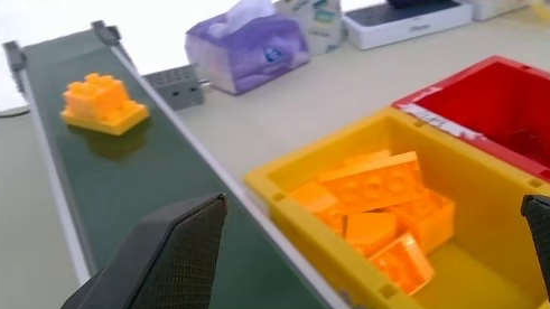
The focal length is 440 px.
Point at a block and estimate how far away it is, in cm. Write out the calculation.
Pixel: (102, 103)
Edges: (63, 94), (149, 114)
Span in pixels = sqrt((149 - 63)^2 + (114 - 94)^2) = 88 px
Real span ≈ 6.2 cm
Depth = focal length * real span / span in pixels = 440 * 6.2 / 88 = 31.0 cm
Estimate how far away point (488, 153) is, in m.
0.259
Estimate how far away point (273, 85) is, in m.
0.545
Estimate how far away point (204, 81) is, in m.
0.551
